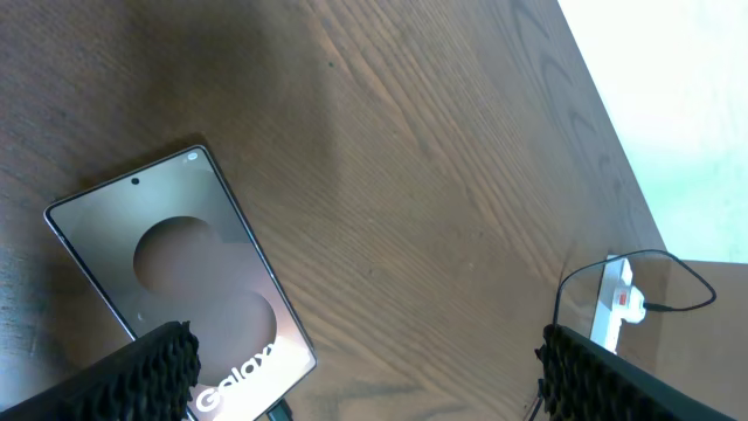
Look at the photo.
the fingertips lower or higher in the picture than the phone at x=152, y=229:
lower
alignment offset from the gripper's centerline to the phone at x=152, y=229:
left 114 mm, down 21 mm
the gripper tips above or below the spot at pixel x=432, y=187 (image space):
below
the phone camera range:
193 mm
